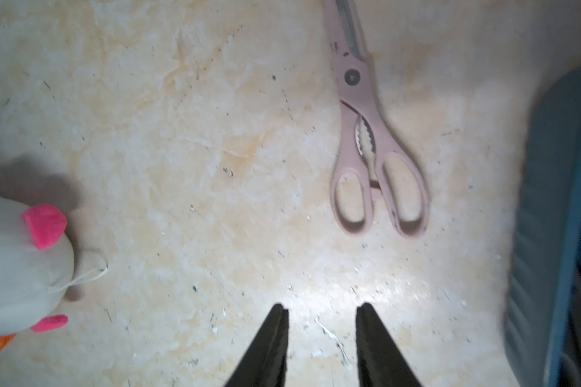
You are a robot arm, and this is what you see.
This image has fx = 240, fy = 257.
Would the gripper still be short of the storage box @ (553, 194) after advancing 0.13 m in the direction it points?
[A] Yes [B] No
[B]
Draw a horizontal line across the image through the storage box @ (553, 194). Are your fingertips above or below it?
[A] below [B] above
[A]
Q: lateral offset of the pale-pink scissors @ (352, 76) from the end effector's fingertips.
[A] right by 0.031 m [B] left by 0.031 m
[A]
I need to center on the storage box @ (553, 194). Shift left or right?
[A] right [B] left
[A]
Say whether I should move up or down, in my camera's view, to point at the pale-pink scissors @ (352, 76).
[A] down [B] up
[B]
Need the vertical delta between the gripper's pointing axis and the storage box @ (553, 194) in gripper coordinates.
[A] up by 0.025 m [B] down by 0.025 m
[A]
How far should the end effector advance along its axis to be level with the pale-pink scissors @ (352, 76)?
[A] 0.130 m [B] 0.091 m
[A]
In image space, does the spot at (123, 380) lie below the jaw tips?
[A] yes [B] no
[A]
